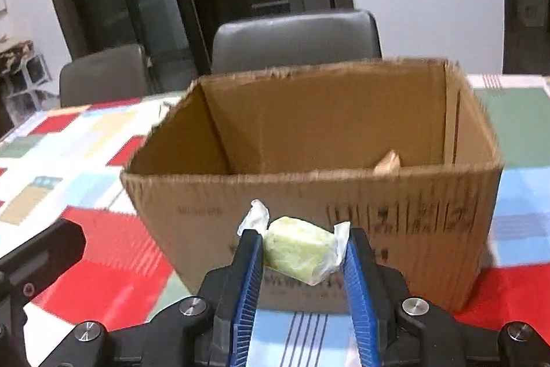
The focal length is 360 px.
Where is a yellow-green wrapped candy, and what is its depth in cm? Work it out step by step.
Position in the image: (298, 248)
Endpoints: (283, 275), (297, 218)
Size in the image = √((297 - 283)² + (275 - 218)²) = 59 px
True size ≈ 2.0 cm
Distance from the camera = focal length · true size / size in the image = 360 · 2.0 / 59 = 12.2 cm
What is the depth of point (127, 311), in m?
0.291
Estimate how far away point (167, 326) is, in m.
0.068
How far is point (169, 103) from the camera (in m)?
0.711
